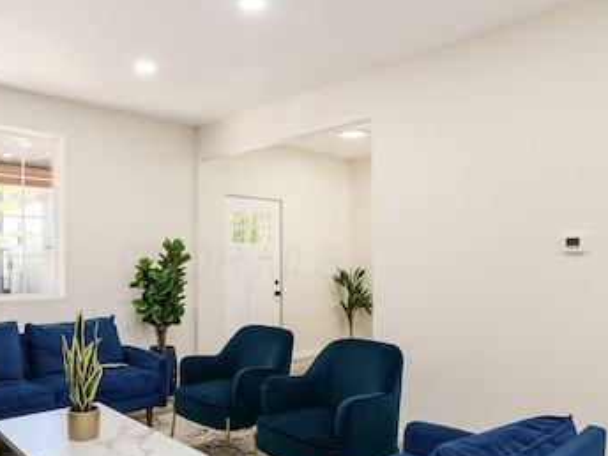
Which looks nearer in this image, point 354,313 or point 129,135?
point 129,135

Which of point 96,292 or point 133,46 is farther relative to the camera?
point 96,292

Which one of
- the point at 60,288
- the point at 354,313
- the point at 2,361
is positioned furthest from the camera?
the point at 354,313

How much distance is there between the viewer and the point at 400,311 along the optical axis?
3928mm

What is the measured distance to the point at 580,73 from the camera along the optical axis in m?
3.27

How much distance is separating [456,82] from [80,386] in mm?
3054

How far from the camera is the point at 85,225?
15.5 feet

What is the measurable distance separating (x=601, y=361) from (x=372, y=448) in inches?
54.7

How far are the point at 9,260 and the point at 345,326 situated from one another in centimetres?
451

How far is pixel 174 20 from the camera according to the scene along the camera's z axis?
3232 mm

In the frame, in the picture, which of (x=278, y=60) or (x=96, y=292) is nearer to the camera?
(x=278, y=60)

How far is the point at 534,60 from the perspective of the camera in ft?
11.3

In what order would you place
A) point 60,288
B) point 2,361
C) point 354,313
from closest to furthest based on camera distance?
point 2,361
point 60,288
point 354,313

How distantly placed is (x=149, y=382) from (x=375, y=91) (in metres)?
2.84

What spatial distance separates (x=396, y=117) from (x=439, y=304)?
4.61 feet

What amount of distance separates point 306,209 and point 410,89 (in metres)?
3.17

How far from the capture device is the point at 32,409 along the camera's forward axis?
3.17 metres

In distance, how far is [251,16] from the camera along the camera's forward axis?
10.7ft

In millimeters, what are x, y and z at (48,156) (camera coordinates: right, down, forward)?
(-2488, -696, 4818)

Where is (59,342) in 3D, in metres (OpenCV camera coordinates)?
(-1.90, 0.89, 3.78)

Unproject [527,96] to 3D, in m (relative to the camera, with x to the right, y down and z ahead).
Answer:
(1.32, -0.79, 3.46)

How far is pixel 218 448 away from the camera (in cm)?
353

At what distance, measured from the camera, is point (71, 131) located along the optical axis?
469 cm
